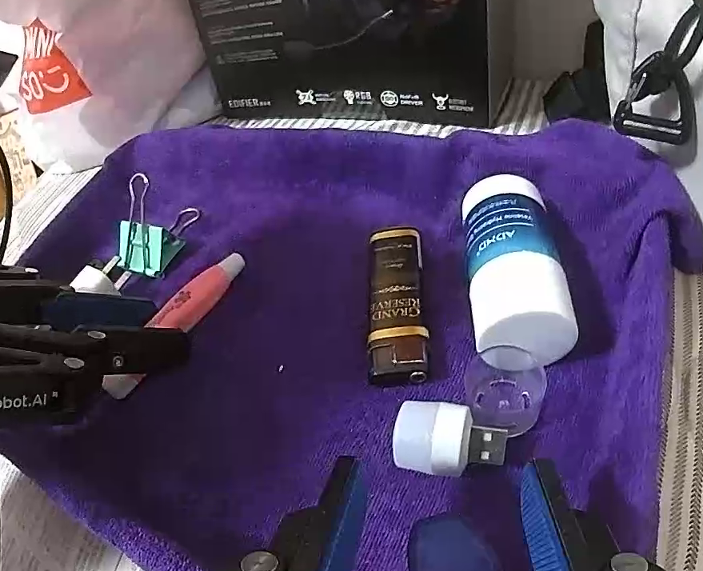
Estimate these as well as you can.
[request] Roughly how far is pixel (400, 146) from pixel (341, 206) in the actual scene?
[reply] 4.5 centimeters.
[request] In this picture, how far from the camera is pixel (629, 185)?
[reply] 18.1 centimeters.
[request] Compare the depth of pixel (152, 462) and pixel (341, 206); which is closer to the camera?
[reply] Pixel (152, 462).
